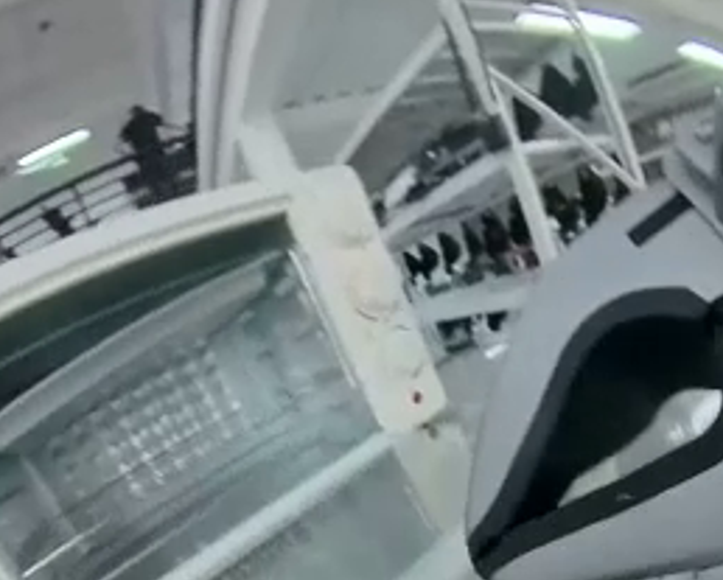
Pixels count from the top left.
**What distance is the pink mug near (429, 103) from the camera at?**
No pink mug in this image.

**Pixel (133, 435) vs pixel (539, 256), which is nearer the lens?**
Pixel (133, 435).

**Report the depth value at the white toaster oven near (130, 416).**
18.6in.

